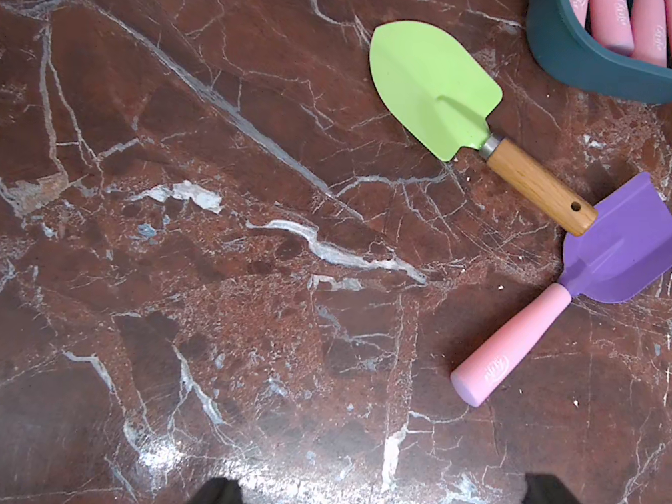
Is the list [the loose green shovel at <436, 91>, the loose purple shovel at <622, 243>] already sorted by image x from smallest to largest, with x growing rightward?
yes
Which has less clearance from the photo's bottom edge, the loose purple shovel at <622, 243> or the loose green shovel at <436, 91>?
the loose purple shovel
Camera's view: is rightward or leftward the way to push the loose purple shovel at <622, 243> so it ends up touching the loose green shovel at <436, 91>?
leftward
